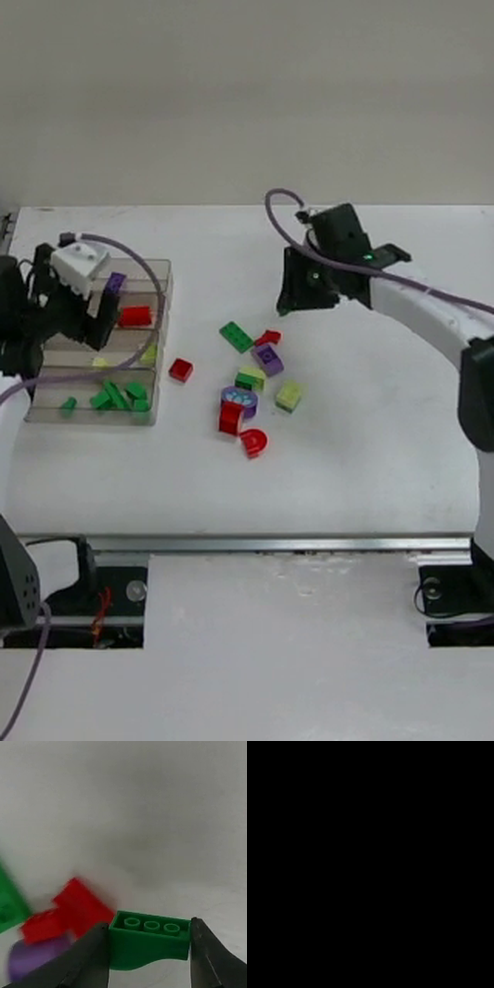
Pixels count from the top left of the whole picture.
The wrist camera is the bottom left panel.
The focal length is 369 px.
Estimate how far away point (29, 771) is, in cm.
17.7
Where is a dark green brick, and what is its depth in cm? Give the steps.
Pixel: (148, 937)
Opposite edges: (149, 915), (149, 963)
Size in the image = 963 - 915 = 48 px
Actual size ≈ 1.9 cm
Depth = focal length × actual size / size in the image = 369 × 1.9 / 48 = 14.6 cm
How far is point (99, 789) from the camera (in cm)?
17.3
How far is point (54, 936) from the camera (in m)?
0.188
